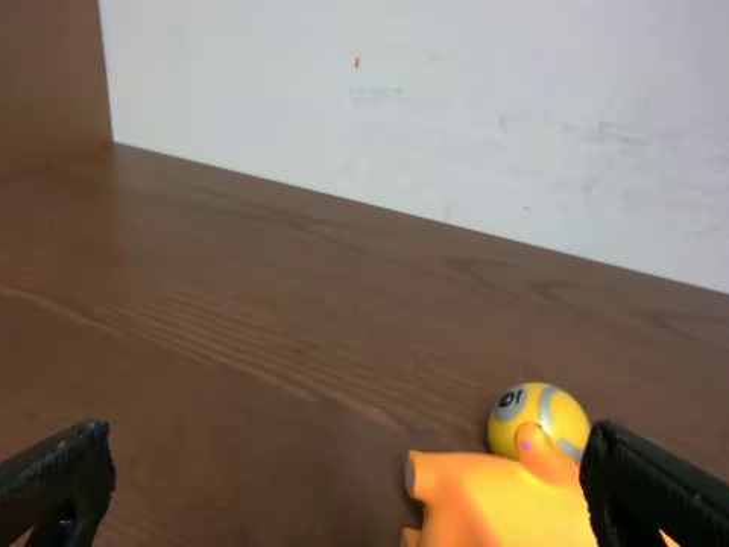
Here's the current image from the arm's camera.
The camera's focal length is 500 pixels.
Input: Approach-axis distance from fingertips to the orange toy, please. Tell me briefly.
Output: Roughly 7.7 centimetres ahead of the tips.
Input: to point at the orange toy how must the gripper move in left right and up down
Tell me briefly.
Output: Move 7.2 centimetres right and 11.0 centimetres down to align with the orange toy.
Input: Tell me the sideways distance I'd have to cover to line up with the yellow ball. Tell me briefly.
Output: 11.3 centimetres right, approximately.
Input: Distance from the jaw tips to the yellow ball along the approach axis? Tell me briefly.
Output: Approximately 14.9 centimetres.
